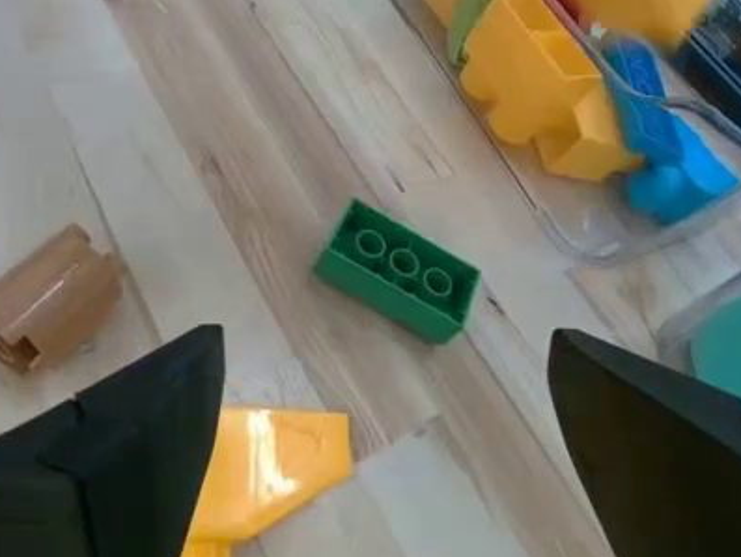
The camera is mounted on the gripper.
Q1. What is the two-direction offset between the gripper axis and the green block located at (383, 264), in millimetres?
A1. You'd move 11 mm right and 41 mm down.

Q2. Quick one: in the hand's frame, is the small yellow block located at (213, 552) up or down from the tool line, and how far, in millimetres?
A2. The gripper should go 83 mm down.

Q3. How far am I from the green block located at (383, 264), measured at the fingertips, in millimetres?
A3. 147 mm.

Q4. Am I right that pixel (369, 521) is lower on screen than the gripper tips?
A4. Yes.

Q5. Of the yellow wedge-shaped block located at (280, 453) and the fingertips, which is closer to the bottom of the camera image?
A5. The yellow wedge-shaped block located at (280, 453) is nearer the bottom of the camera image than the fingertips.

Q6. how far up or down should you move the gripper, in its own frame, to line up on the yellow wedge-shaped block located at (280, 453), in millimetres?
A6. Move 67 mm down.

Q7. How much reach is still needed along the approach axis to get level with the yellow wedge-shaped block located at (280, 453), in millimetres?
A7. Around 54 mm forward.

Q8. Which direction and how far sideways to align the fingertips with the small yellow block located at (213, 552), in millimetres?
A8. 44 mm left.

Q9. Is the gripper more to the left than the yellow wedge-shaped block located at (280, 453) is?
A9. no

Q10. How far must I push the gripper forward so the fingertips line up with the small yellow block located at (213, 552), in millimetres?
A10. About 32 mm.

